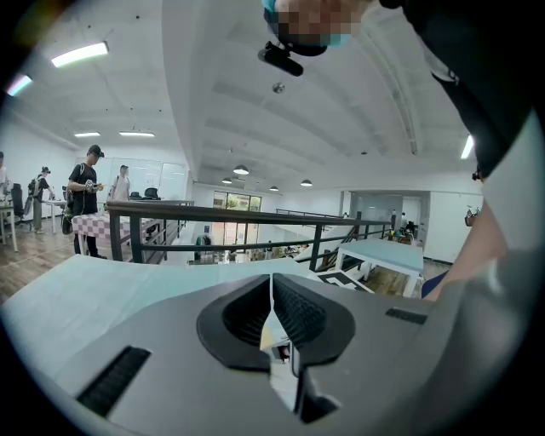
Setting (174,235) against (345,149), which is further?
(345,149)

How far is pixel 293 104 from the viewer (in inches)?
94.22

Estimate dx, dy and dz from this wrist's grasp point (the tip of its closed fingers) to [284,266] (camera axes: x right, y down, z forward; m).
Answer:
(0.065, 0.226, 0.539)

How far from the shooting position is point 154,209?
528 millimetres

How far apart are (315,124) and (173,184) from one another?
469.9 cm

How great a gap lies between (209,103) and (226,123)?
0.78 metres

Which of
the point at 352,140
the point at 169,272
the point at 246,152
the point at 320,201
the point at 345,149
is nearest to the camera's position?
the point at 169,272

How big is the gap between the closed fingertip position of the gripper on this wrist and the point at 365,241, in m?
1.88

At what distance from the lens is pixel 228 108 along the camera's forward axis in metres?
2.53

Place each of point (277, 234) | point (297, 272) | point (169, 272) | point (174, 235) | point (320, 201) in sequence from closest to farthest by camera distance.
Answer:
point (169, 272) → point (297, 272) → point (174, 235) → point (320, 201) → point (277, 234)

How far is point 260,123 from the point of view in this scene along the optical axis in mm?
3117

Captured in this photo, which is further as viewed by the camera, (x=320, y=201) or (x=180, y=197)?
(x=320, y=201)

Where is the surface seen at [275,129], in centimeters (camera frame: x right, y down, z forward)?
(12.6, -249.7, 335.7)

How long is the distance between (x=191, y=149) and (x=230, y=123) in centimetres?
152.8

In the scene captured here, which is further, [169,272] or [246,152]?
[246,152]

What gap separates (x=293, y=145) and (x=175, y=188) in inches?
167.03

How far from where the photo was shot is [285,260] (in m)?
0.73

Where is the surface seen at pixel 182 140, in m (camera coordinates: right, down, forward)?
(-1.593, -1.314, 1.847)

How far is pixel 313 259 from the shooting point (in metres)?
1.17

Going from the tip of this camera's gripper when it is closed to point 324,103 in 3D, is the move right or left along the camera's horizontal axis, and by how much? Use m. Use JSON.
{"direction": "right", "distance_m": 1.192}

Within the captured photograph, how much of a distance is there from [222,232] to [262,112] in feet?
17.54

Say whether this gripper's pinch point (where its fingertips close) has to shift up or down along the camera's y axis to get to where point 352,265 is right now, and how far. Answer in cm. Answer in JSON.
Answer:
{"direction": "down", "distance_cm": 73.9}

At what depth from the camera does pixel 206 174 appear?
17.794 ft

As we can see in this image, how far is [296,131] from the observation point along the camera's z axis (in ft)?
11.13

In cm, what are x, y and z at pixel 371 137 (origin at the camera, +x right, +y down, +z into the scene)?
(299.8, -227.9, 289.2)

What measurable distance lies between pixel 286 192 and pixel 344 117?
413.4cm

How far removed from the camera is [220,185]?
5.72m
